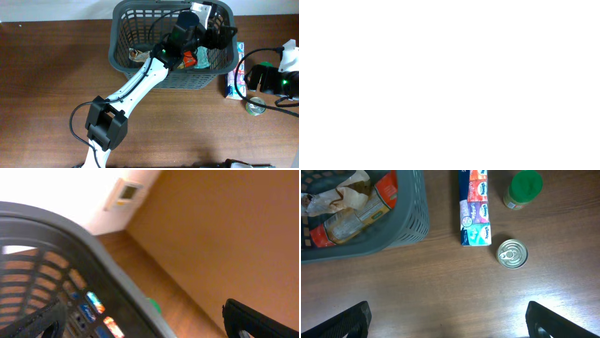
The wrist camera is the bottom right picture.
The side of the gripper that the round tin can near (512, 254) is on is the right.
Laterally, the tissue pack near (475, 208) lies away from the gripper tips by 0.062 m to the right.
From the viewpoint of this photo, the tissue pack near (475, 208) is 0.371 m away.
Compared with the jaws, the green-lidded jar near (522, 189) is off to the right.
